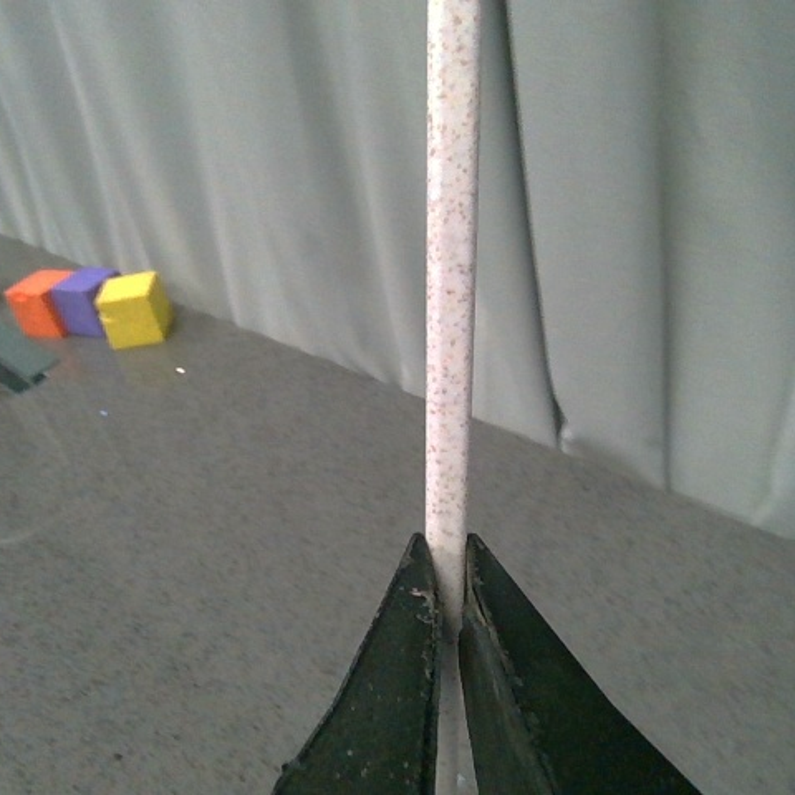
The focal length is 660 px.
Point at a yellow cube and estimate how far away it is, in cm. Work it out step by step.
Position in the image: (134, 310)
Opposite edges: (126, 276), (143, 345)
Apparent size = sqrt((143 - 126)^2 + (345 - 276)^2) = 71 px
True size ≈ 8.2 cm
Distance from the camera = focal length * true size / apparent size = 660 * 8.2 / 71 = 76.2 cm
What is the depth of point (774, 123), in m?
0.323
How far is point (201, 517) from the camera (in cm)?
51.3
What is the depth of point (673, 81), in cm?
33.8
